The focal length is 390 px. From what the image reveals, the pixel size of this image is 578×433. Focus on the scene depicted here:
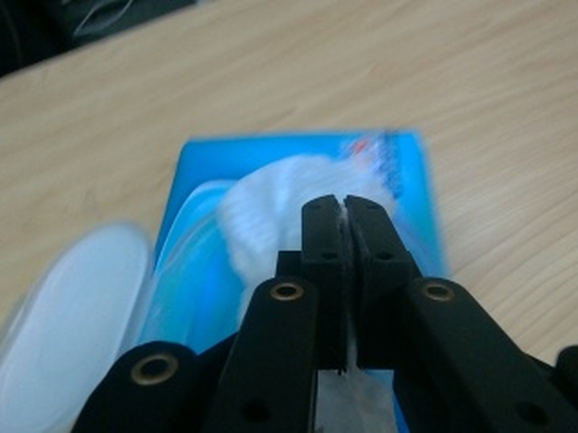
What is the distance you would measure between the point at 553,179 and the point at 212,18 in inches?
12.72

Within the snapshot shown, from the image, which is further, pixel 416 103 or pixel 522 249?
pixel 416 103

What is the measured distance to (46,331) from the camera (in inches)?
8.78

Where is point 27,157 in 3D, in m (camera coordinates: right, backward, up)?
(-0.202, -0.310, 0.046)

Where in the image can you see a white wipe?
(270, 211)

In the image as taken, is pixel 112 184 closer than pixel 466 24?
Yes

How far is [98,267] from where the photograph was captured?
238 mm

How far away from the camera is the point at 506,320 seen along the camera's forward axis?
182mm

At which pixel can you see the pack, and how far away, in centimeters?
(412, 181), 15.9 centimeters

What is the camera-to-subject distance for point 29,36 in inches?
45.26

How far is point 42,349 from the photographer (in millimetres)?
217

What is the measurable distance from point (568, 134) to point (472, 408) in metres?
0.250

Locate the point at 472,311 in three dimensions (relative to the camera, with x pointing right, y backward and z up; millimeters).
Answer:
(31, -65, -16)

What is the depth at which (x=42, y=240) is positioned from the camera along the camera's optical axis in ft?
0.854

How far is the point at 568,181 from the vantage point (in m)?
0.216

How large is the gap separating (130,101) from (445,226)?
0.264 meters

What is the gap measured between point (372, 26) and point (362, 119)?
0.113m

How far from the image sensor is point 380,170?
16.2cm

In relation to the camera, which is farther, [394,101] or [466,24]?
[466,24]
